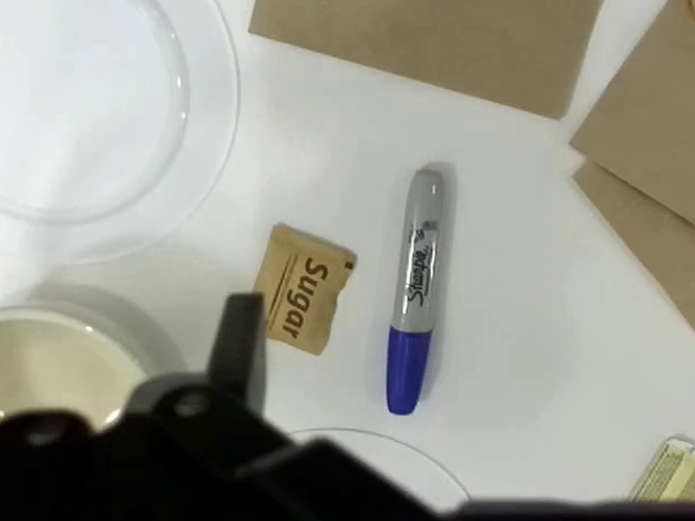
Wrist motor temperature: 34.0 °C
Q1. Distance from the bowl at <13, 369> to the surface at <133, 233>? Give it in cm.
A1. 10.0 centimeters

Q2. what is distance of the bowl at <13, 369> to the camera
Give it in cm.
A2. 43.9 centimeters

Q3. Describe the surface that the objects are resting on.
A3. A plain white tabletop

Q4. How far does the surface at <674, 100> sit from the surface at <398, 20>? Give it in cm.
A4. 14.3 centimeters

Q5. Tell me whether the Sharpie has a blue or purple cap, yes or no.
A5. Yes, it does.

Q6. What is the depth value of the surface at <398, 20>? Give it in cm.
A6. 38.8 centimeters

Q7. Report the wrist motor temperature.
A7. The wrist motor temperature is 34.0 °C.

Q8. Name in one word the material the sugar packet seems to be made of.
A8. Paper

